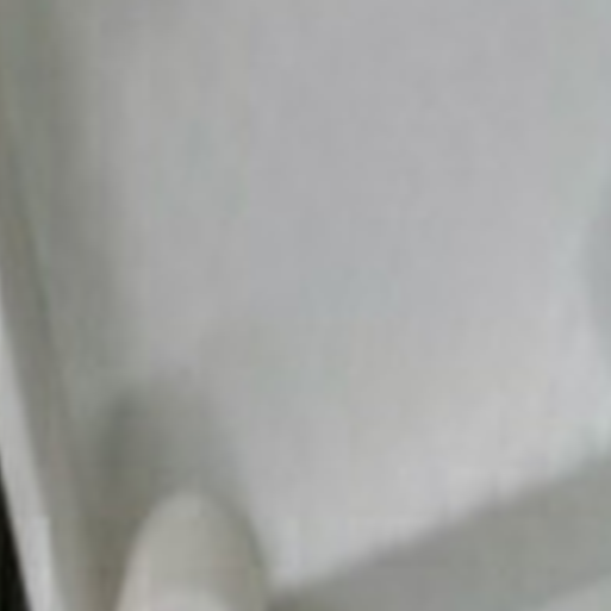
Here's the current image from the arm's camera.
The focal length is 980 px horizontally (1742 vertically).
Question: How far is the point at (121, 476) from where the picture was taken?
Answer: The depth is 21.5 cm.

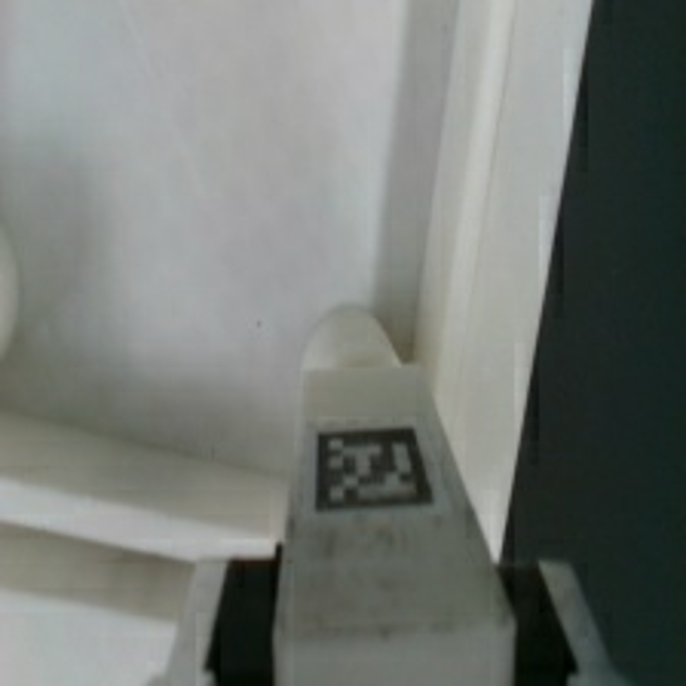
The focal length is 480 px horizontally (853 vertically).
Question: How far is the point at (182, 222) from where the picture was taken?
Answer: The depth is 14.5 cm.

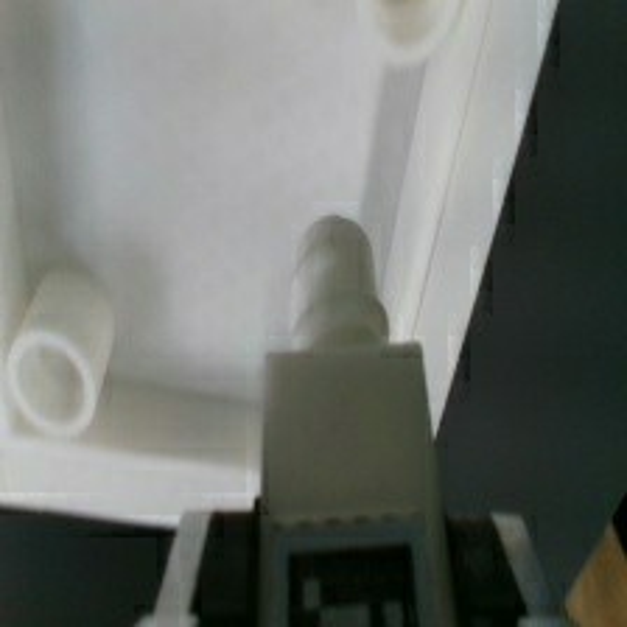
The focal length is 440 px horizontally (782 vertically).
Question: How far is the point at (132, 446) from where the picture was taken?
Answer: The depth is 19.0 cm.

